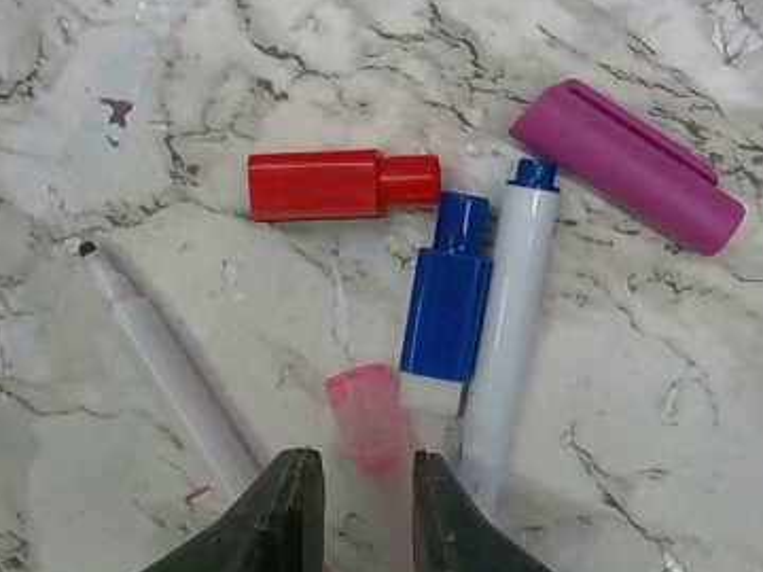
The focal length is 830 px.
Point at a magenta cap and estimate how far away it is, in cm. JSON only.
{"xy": [581, 130], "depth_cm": 14.2}
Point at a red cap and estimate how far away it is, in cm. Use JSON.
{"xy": [344, 183], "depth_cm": 14.6}
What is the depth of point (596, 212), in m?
0.153
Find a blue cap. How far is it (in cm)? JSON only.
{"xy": [454, 272], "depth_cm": 14.8}
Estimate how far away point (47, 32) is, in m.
0.161
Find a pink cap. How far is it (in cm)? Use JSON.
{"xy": [363, 395], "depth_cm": 16.3}
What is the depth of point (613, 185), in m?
0.145
